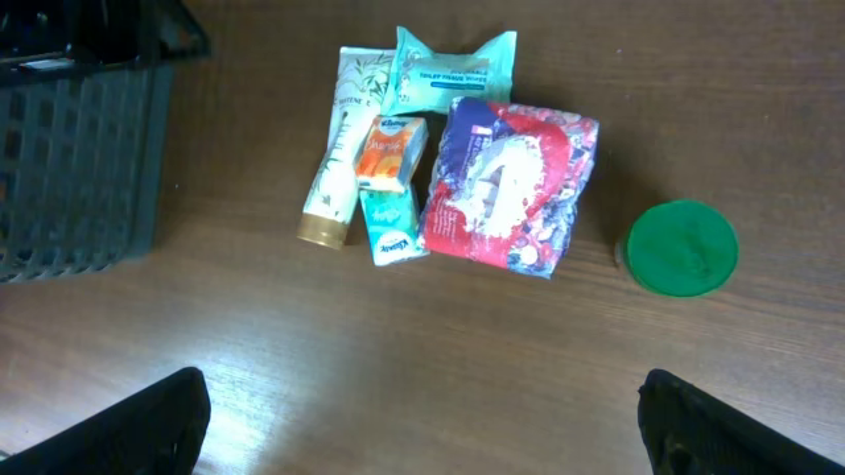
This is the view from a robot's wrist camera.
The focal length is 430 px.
Prompt: Should the robot shift its gripper right or left to make more space between the gripper and the Pantene tube?
a) left
b) right
Response: b

Prompt: Hey, is the green packet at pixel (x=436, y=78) at most 0.5 m away from the gripper's fingertips if you measure in a straight line?
a) No
b) Yes
Response: b

